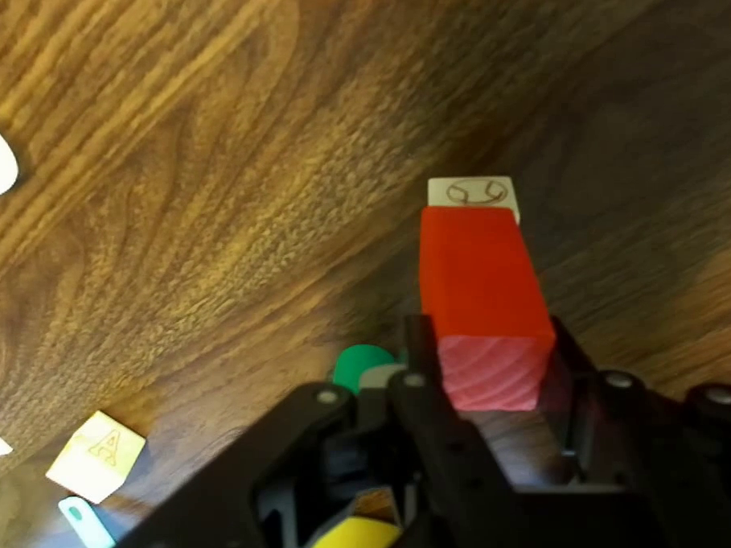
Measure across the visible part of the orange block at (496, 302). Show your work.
Physical span ≈ 3.0 cm
Edge pixels: (433, 320), (540, 291)
Apparent span = sqrt((540 - 433)^2 + (320 - 291)^2) = 111 px
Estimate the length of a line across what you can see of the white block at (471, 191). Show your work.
Physical span ≈ 3.2 cm
Edge pixels: (428, 183), (516, 200)
Apparent span = sqrt((516 - 428)^2 + (200 - 183)^2) = 90 px
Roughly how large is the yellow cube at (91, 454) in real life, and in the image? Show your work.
Physical span ≈ 3.4 cm
Edge pixels: (69, 441), (126, 477)
Apparent span = sqrt((126 - 69)^2 + (477 - 441)^2) = 67 px
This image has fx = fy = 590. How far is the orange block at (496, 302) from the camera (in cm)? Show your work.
Distance from the camera = focal length * physical span / apparent span = 590 * 3.0 / 111 = 15.9 cm
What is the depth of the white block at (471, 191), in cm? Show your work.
Distance from the camera = focal length * physical span / apparent span = 590 * 3.2 / 90 = 21.0 cm
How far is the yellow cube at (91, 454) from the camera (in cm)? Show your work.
Distance from the camera = focal length * physical span / apparent span = 590 * 3.4 / 67 = 29.9 cm
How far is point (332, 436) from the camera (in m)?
0.11
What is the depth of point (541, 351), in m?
0.15
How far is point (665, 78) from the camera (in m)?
0.19
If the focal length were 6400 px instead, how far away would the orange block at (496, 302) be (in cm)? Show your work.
Distance from the camera = focal length * physical span / apparent span = 6400 * 3.0 / 111 = 173.0 cm
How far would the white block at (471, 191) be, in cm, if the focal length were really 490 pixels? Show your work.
Distance from the camera = focal length * physical span / apparent span = 490 * 3.2 / 90 = 17.4 cm
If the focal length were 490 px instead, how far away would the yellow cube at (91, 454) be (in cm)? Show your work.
Distance from the camera = focal length * physical span / apparent span = 490 * 3.4 / 67 = 24.9 cm
